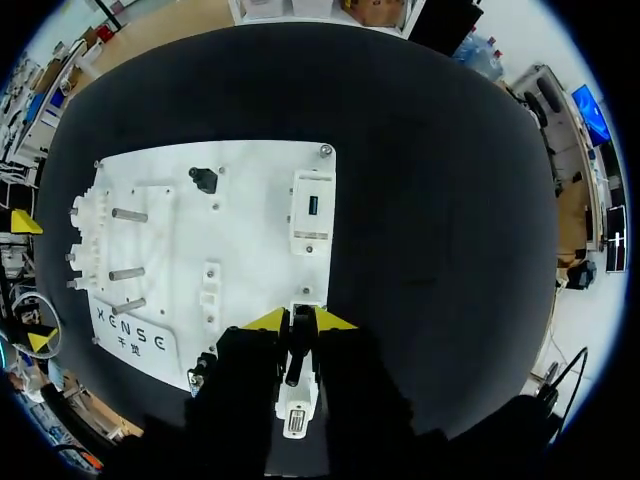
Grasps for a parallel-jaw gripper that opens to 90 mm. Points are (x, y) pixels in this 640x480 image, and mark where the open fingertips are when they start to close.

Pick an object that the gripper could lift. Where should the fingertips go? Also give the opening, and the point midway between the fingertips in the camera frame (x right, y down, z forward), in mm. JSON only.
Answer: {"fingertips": [[193, 184], [233, 185]], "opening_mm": 36, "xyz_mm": [-72, -37, 145]}

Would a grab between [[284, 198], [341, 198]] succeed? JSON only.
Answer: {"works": true}

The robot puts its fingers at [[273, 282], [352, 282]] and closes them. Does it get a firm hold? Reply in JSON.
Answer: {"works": false, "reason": "misses"}

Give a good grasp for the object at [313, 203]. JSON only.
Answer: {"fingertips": [[277, 211], [346, 215]]}

